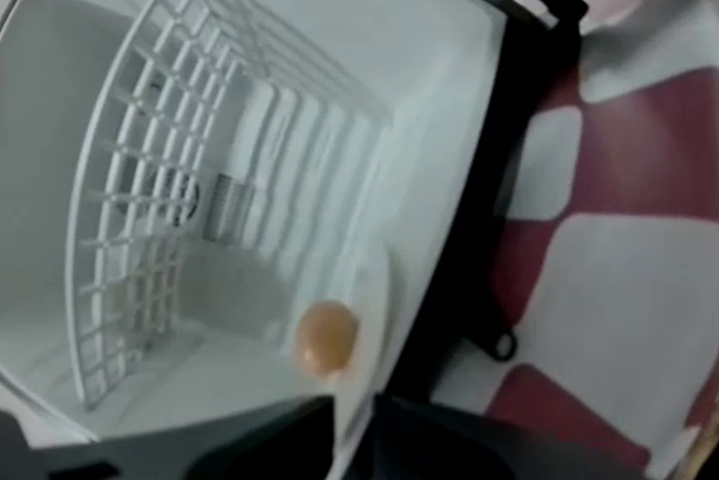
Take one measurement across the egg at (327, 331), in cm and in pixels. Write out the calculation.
Real size ≈ 5.0 cm
Edge pixels: (327, 301), (327, 377)
Size in pixels = 377 - 301 = 76 px
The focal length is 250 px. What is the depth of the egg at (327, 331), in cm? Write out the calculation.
Distance from the camera = focal length · real size / size in pixels = 250 · 5.0 / 76 = 16.4 cm
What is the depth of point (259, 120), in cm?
27.3
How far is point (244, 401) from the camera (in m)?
0.226
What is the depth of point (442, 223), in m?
0.119
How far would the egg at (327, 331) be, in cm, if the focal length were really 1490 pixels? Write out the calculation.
Distance from the camera = focal length · real size / size in pixels = 1490 · 5.0 / 76 = 98.0 cm
